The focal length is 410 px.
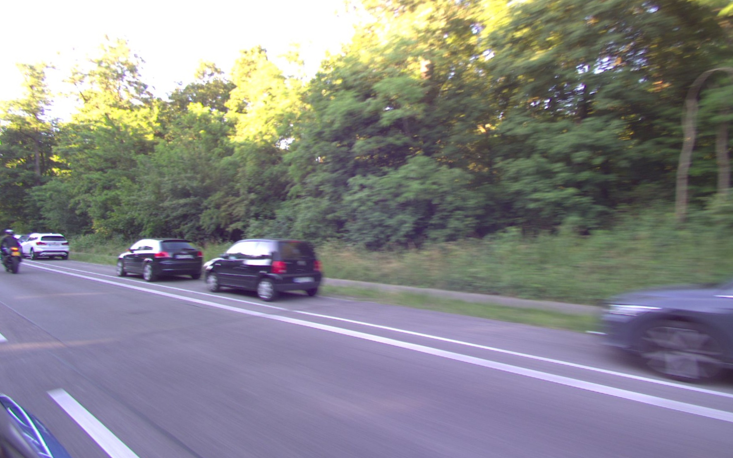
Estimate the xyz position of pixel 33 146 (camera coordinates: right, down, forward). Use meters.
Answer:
(-43.31, -10.45, 53.01)

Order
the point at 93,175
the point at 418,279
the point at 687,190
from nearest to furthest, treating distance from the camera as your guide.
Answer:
the point at 418,279 → the point at 687,190 → the point at 93,175

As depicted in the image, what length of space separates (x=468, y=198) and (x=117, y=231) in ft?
90.4

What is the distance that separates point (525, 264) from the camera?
39.4 ft

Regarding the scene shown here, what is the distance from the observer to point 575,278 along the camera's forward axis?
418 inches

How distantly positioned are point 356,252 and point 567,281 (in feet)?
26.6

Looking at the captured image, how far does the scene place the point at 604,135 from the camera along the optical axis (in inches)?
545

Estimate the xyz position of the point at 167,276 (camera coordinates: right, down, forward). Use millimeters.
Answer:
(-6378, 1468, 13197)

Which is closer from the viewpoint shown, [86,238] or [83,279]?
[83,279]

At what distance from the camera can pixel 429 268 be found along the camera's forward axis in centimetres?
1339

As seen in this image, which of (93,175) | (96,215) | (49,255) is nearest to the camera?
(49,255)

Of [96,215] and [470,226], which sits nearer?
[470,226]

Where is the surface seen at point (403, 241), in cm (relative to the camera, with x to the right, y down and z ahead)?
(141, 47, 1582)

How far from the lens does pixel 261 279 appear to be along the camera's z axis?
9.68 meters

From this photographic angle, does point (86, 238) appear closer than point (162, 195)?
No

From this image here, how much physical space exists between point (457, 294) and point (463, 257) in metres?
2.37

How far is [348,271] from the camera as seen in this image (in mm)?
15411

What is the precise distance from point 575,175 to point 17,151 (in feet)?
211

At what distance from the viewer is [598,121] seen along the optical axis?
1444 cm

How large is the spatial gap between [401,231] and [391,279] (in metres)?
2.60

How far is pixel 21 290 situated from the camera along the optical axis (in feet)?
37.0

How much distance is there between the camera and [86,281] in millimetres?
13840

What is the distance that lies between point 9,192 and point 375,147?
2219 inches
